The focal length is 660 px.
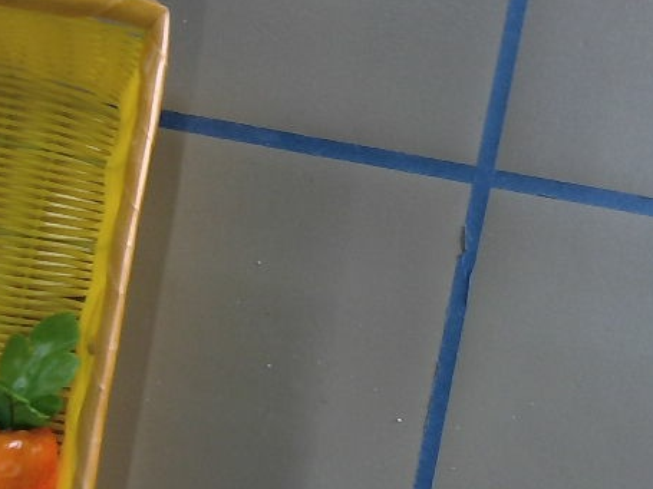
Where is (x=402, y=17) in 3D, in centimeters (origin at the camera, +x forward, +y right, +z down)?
(36.8, 4.2, -12.5)

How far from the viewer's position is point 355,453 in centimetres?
36.4

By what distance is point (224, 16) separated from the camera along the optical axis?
37.4 cm

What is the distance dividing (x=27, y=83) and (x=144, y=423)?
19.9 centimetres

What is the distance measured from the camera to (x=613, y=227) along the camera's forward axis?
358mm

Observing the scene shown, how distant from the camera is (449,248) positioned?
0.363 metres

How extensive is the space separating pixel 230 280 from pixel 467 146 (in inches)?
5.91

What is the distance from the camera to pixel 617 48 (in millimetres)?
361

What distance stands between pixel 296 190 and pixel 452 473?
17.9cm

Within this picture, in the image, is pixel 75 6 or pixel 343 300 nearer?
pixel 75 6

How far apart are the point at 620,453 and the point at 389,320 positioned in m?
0.146

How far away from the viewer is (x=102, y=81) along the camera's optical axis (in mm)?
359

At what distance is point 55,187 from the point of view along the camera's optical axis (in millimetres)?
372

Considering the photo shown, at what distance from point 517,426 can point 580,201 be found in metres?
0.129

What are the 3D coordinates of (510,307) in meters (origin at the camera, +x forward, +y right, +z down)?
(0.361, 0.101, 0.035)

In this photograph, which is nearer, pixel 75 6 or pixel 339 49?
pixel 75 6

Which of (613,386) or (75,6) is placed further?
(613,386)

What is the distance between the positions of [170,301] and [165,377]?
0.042 metres

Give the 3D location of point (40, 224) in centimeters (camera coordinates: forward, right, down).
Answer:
(37.1, -15.7, -1.1)

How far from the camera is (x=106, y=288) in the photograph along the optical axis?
1.064ft

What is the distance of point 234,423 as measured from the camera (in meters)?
0.367
